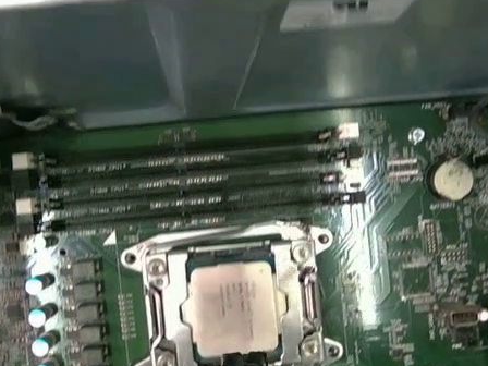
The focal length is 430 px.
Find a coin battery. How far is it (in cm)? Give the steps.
Location: (449, 179)
Opposite edges: (425, 178), (474, 178)
Span in the image = 474 - 425 = 49 px
Physical span ≈ 2.4 cm
Distance from the camera = focal length · physical span / span in the image = 430 · 2.4 / 49 = 21.1 cm
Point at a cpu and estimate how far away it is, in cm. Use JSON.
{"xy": [233, 306], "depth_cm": 20.5}
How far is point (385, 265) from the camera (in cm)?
21.6
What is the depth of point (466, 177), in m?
0.212
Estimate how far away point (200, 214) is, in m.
0.211
